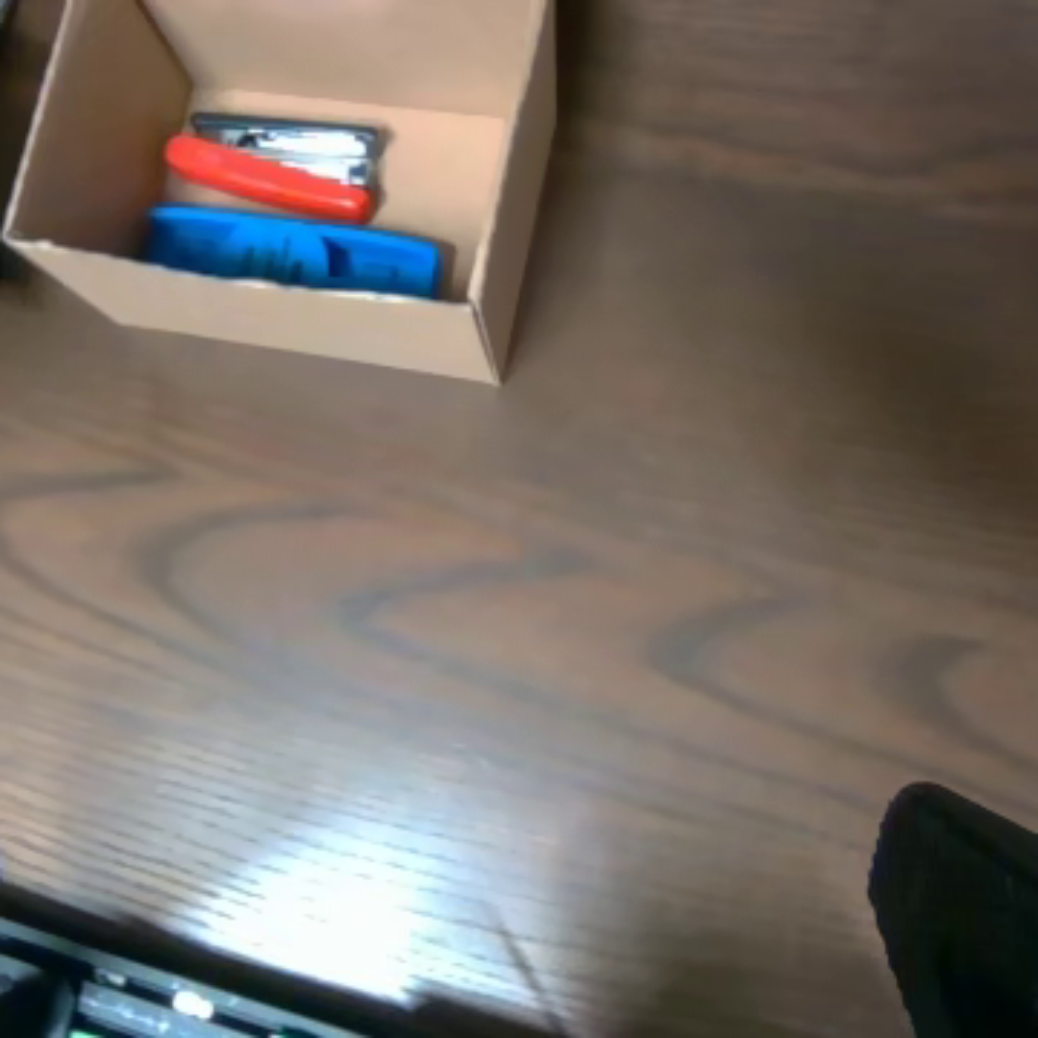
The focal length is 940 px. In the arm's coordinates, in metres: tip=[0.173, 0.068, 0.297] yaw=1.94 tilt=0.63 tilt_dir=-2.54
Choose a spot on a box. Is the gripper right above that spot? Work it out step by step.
Box: at (284, 312)
Spot straight below the gripper: (544, 728)
Offset right in the image ≈ -0.098 m
Offset up in the image ≈ 0.162 m
Image right, in the arm's axes = (cos(yaw), sin(yaw)) = (cos(1.94), sin(1.94)) = (-0.361, 0.933)
Image up, in the arm's axes = (-sin(yaw), cos(yaw)) = (-0.933, -0.361)
Move = offset right × image right + offset up × image up = -0.098 × (-0.361, 0.933) + 0.162 × (-0.933, -0.361) = (-0.116, -0.150) m
Goal = tip + move = (0.173, 0.068) + (-0.116, -0.150) = (0.057, -0.082) m
Distance to move = √((-0.116)² + (-0.150)²) = 0.190 m
Lined up (within 0.02 m)? 0.190 ≥ 0.02, so no
